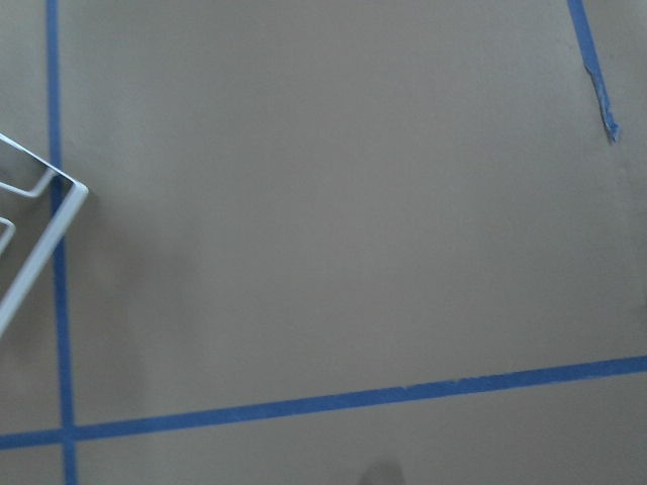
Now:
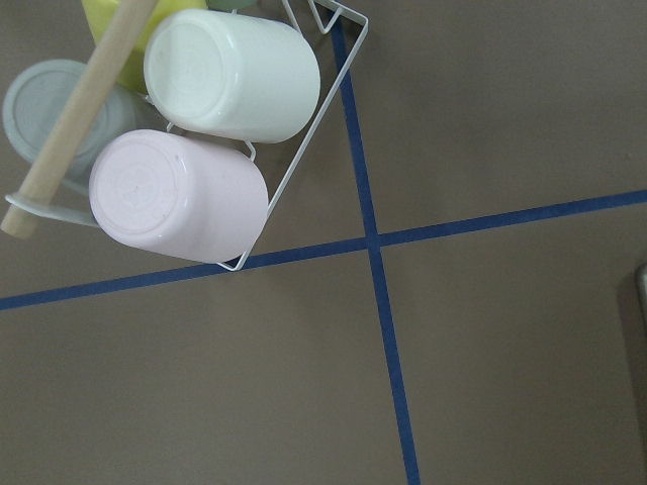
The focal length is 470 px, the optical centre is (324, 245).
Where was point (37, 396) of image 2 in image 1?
out of view
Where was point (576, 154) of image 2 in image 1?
[299, 342]
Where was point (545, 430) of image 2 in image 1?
out of view
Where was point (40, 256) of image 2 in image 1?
out of view
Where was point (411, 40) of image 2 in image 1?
[134, 205]
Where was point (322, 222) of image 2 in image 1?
[17, 408]
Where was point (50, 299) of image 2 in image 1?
out of view
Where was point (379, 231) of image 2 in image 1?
[76, 423]
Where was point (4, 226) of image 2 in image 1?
out of view
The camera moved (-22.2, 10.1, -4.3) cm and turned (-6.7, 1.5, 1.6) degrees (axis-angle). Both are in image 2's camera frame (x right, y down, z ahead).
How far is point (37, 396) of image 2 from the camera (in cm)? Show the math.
Match in image 1: out of view, so can't triangulate
Estimated depth ≈ 39.1 cm
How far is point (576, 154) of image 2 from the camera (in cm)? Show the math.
Match in image 1: (299, 342)
Lens distortion: small
Without the rotation = (299, 342) rotated by (6.7, -1.5, -1.6) degrees = (289, 287)
Shift in x = 289 - 576 = -287 px
Pixels from centre = 289 - 324 = -35 px
Depth = (focal length * move right - pixels from centre * move ahead) / shift = (470 * (-22.2) - (-35) * (-4.3)) / (-287) = (-10434 - 150.5) / (-287) = -10584.5 / (-287) = 36.9 cm
